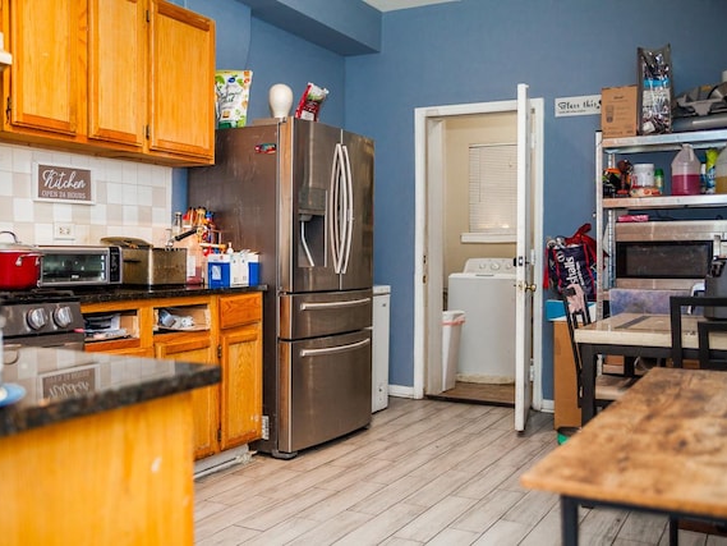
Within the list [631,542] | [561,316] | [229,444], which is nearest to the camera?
[631,542]

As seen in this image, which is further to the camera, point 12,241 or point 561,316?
point 561,316

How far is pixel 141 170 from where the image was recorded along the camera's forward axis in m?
3.99

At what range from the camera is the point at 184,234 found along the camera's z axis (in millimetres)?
3930

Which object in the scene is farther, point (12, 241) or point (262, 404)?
point (262, 404)

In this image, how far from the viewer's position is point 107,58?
133 inches

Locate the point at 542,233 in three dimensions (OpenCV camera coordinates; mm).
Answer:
(1205, -267, 5251)

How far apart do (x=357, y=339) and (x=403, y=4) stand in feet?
8.64

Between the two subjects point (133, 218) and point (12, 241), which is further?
point (133, 218)

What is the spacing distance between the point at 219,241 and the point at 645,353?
2.27m

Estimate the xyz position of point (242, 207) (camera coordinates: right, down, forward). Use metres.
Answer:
(-0.64, -0.35, 4.10)

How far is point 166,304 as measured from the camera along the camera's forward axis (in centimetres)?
338

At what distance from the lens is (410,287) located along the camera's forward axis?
18.8ft

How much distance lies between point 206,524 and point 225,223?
1702 mm

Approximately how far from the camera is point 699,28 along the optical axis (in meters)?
4.77

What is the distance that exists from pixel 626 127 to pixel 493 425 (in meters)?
1.95

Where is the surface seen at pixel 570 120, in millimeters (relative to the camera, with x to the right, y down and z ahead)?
(1371, -1008, 5165)

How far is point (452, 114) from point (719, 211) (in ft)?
6.23

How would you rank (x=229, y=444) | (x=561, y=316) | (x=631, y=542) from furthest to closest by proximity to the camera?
(x=561, y=316) > (x=229, y=444) > (x=631, y=542)

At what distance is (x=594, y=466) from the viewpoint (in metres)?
1.18

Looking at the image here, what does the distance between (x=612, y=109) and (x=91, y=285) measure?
3.09m

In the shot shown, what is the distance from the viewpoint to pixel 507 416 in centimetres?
508

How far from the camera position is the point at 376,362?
522cm
